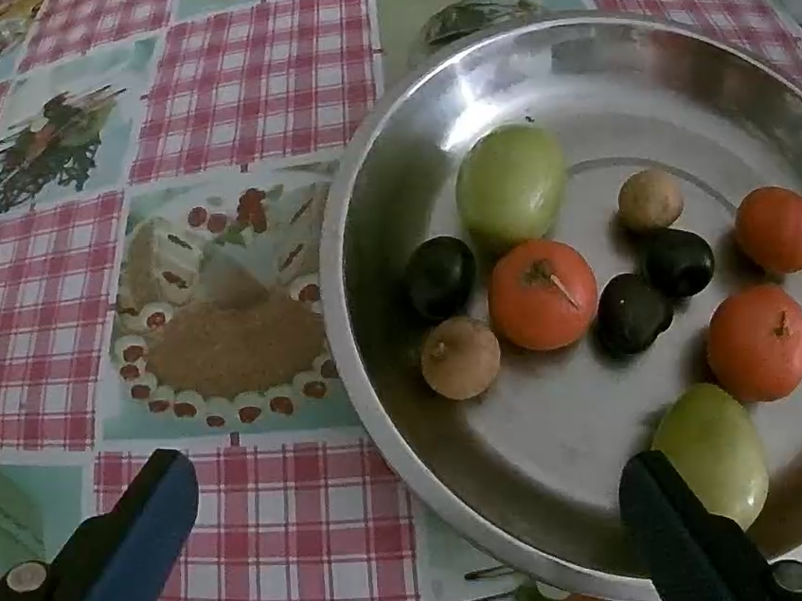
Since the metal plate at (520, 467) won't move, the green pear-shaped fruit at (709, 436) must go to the left in the image to meet it.
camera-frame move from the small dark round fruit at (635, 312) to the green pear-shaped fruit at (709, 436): 1.4 centimeters right, 3.6 centimeters down and 3.1 centimeters back
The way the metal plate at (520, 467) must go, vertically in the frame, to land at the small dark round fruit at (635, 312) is up.
